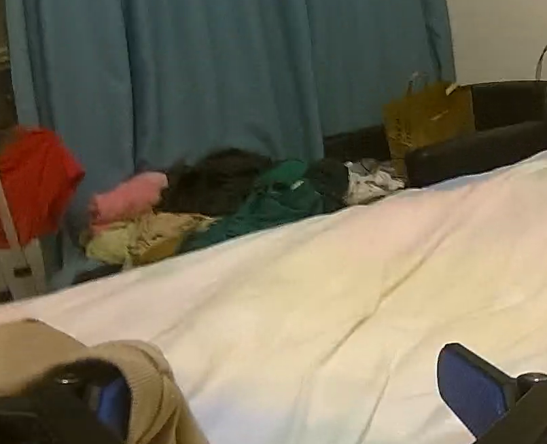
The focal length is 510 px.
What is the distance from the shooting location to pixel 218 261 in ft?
2.116

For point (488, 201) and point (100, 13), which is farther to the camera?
point (100, 13)

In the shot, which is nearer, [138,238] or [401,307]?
[401,307]

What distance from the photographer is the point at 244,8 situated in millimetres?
1626

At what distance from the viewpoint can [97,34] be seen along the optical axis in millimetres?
1451

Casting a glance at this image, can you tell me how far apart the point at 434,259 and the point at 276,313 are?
0.194 meters

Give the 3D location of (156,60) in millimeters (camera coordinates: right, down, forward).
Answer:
(-381, -523, 1549)

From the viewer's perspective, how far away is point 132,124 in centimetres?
153.4

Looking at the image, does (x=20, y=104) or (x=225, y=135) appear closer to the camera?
(x=20, y=104)

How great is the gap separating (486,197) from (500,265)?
18.8 cm

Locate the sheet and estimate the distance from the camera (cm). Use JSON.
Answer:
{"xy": [429, 300], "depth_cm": 47.4}

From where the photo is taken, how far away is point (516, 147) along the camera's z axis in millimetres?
1202

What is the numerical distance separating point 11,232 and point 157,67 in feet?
2.314

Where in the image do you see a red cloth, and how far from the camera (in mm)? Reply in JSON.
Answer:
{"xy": [28, 191], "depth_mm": 1196}

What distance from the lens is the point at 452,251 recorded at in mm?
551

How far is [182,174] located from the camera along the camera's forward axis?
1445mm

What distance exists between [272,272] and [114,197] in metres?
0.969

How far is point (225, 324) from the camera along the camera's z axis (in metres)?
0.477

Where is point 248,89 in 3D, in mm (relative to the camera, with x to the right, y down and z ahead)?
(-88, -453, 1684)
